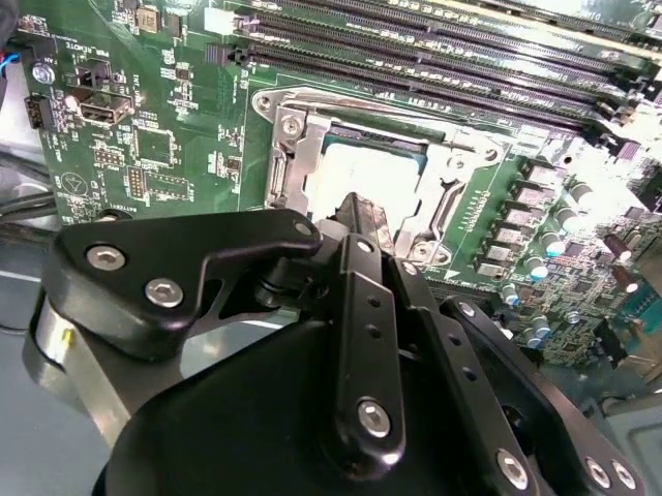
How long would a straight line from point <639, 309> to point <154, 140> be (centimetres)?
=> About 24.6 centimetres
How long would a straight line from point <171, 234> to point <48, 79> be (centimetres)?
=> About 12.6 centimetres
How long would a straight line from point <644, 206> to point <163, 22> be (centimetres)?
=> About 21.0 centimetres
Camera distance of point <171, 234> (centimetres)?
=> About 8.5 centimetres
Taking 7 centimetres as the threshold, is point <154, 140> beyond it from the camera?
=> Yes
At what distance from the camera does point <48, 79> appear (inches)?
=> About 6.3 inches
